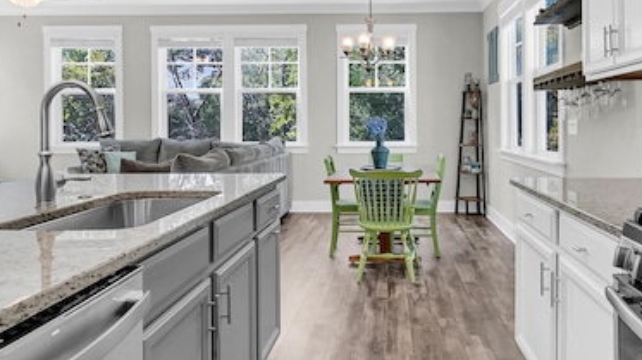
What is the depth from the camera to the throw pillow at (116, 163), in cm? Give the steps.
Edges: (105, 160), (136, 160)
Actual span across the view ≈ 33.7 cm
Span in the image = 136 - 105 = 31 px
Focal length ≈ 600 px
Distance from the camera = focal length * actual span / span in the image = 600 * 33.7 / 31 = 652.3 cm
